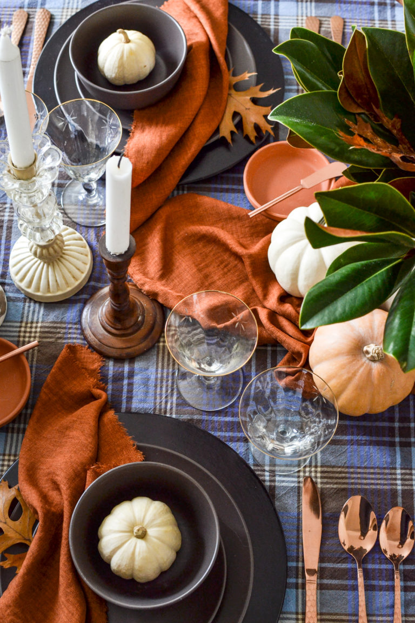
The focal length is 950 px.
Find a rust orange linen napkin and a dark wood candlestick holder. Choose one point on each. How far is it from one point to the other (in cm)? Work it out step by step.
Rust orange linen napkin: at (218, 264), depth ~ 115.8 cm
Dark wood candlestick holder: at (120, 312), depth ~ 108.5 cm
Offset in the image plane ~ 12.6 cm
Depth offset = 115.8 - 108.5 = 7.3 cm
Distance = sqrt(offset in the image plane**2 + depth offset**2) = sqrt(12.6**2 + 7.3**2) = 14.6 cm
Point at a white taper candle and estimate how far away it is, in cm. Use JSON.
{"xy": [118, 203], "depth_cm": 91.6}
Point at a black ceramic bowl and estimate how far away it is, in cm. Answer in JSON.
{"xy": [185, 516], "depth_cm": 98.3}
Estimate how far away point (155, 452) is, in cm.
103.3
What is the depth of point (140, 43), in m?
1.161
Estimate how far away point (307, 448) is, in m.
1.032
